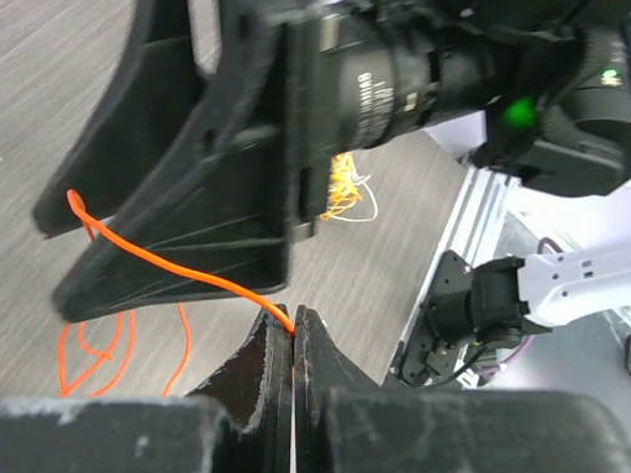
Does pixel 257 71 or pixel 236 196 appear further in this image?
pixel 236 196

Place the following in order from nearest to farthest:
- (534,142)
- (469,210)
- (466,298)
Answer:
1. (534,142)
2. (466,298)
3. (469,210)

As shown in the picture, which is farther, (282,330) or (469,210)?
(469,210)

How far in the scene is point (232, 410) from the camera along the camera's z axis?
2.68 inches

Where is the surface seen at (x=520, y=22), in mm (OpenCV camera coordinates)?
(73, -76, 175)

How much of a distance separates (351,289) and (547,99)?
38.3cm

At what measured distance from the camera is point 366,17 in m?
0.179

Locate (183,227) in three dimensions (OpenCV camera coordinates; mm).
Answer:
(-44, -3, 161)

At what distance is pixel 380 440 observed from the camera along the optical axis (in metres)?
0.032

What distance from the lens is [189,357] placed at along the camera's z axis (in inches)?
17.28

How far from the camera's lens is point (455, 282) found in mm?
638

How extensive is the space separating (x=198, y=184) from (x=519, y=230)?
0.710 meters

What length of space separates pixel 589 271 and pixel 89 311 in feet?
1.359

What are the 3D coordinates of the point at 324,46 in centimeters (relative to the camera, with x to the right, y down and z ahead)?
(0.2, -5.2, 13.5)

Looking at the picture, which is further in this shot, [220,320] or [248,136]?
[220,320]

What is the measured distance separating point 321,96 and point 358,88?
0.034 metres

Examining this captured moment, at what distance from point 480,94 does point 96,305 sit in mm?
175

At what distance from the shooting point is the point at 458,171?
2.421 feet

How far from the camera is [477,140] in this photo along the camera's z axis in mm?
775

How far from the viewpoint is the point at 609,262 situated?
1.366 ft

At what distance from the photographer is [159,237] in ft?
0.521

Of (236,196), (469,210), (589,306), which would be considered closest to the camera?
(236,196)

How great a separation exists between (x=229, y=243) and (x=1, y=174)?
0.342 m
